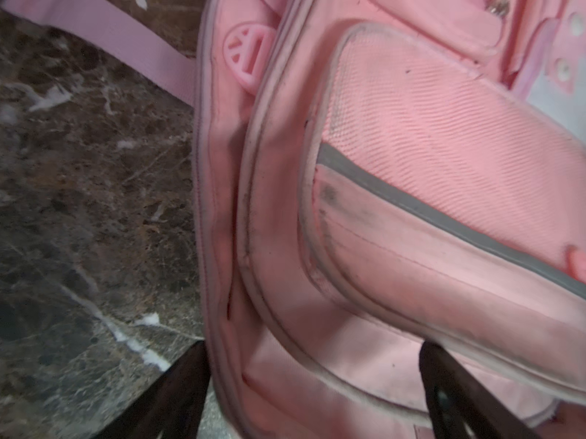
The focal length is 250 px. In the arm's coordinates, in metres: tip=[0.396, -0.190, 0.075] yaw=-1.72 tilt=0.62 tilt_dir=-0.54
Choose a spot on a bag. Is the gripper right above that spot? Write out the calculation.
Bag: at (433, 162)
Where the gripper would land: (284, 307)
Offset right in the picture ≈ 0.066 m
Offset up in the picture ≈ 0.076 m
Picture right, in the arm's axes = (cos(yaw), sin(yaw)) = (cos(-1.72), sin(-1.72)) = (-0.149, -0.989)
Picture up, in the arm's axes = (-sin(yaw), cos(yaw)) = (0.989, -0.149)
Move = offset right × picture right + offset up × picture up = 0.066 × (-0.149, -0.989) + 0.076 × (0.989, -0.149) = (0.065, -0.077) m
Target = tip + move = (0.396, -0.190) + (0.065, -0.077) = (0.461, -0.267) m
Length of the move = √(0.065² + (-0.077)²) = 0.101 m
Lined up (within 0.02 m)? 0.101 ≥ 0.02, so no
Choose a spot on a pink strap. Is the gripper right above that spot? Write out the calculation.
Pink strap: at (91, 19)
Where the gripper would land: (284, 307)
Offset right in the picture ≈ -0.109 m
Offset up in the picture ≈ 0.156 m
Picture right, in the arm's axes = (cos(yaw), sin(yaw)) = (cos(-1.72), sin(-1.72)) = (-0.149, -0.989)
Picture up, in the arm's axes = (-sin(yaw), cos(yaw)) = (0.989, -0.149)
Move = offset right × picture right + offset up × picture up = -0.109 × (-0.149, -0.989) + 0.156 × (0.989, -0.149) = (0.171, 0.085) m
Target = tip + move = (0.396, -0.190) + (0.171, 0.085) = (0.567, -0.105) m
Length of the move = √(0.171² + 0.085²) = 0.191 m
Lined up (within 0.02 m)? 0.191 ≥ 0.02, so no
